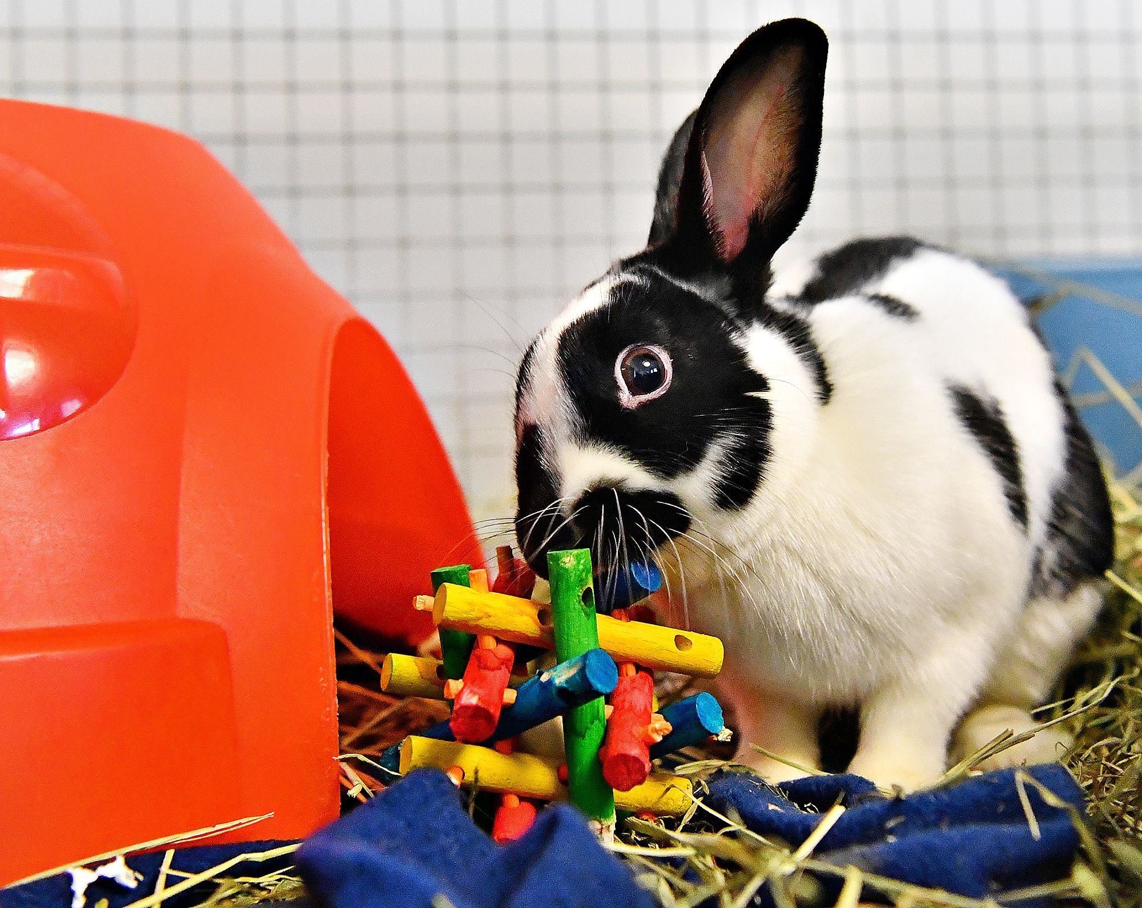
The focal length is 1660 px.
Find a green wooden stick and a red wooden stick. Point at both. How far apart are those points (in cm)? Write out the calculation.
Green wooden stick: at (590, 712), depth ≈ 52.5 cm
Red wooden stick: at (628, 730), depth ≈ 51.2 cm
Offset in the image plane ≈ 1.2 cm
Depth offset = 52.5 - 51.2 = 1.3 cm
Total distance = √(offset in the image plane² + depth offset²) = √(1.2² + 1.3²) = 1.8 cm
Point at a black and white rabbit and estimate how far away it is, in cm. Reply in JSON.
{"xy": [817, 448], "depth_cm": 58.3}
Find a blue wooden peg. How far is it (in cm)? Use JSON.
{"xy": [690, 723], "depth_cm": 52.3}
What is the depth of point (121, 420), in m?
0.568
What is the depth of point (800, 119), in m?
0.575
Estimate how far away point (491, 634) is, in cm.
52.8
